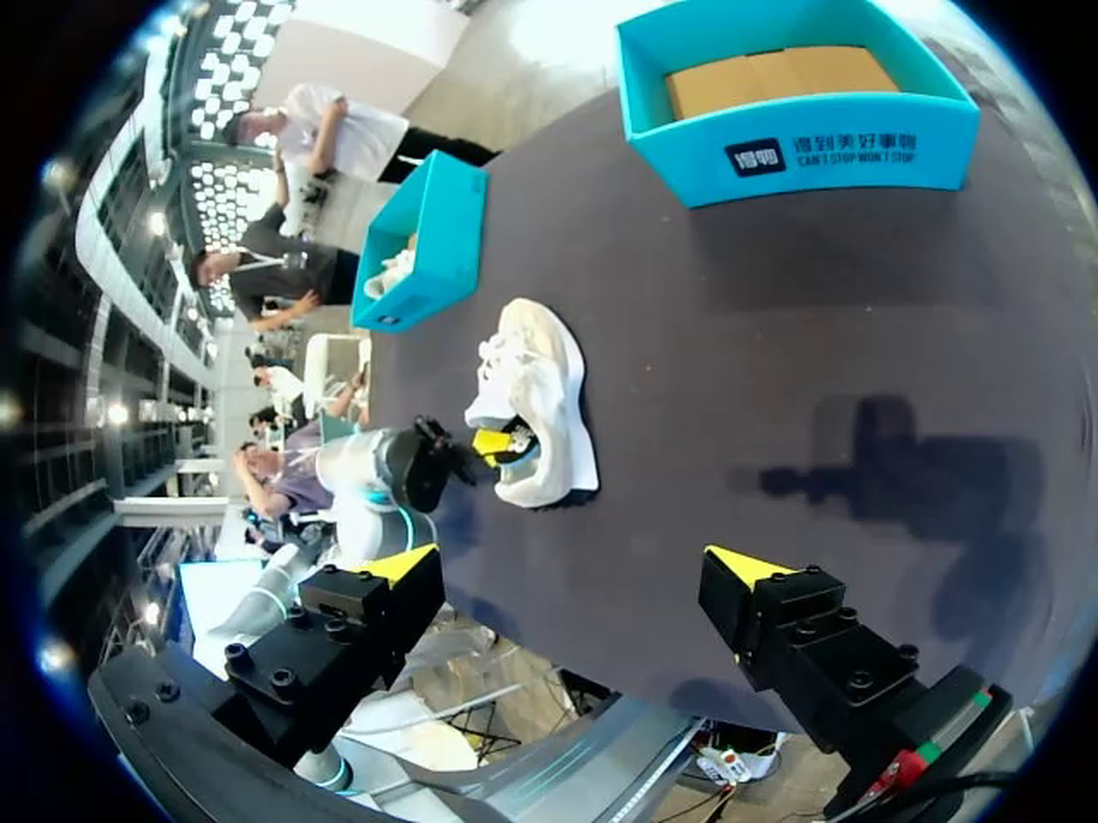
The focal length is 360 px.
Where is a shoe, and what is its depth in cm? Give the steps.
Location: (532, 360)
Endpoints: (468, 410), (578, 397)
Span in pixels = √((578 − 468)² + (410 − 397)²) = 111 px
Physical span ≈ 13.7 cm
Depth = focal length × physical span ÷ span in pixels = 360 × 13.7 ÷ 111 = 44.4 cm
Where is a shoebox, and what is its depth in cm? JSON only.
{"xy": [433, 215], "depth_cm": 54.0}
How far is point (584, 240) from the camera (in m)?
0.473
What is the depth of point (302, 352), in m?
6.331
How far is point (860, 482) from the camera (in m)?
0.260
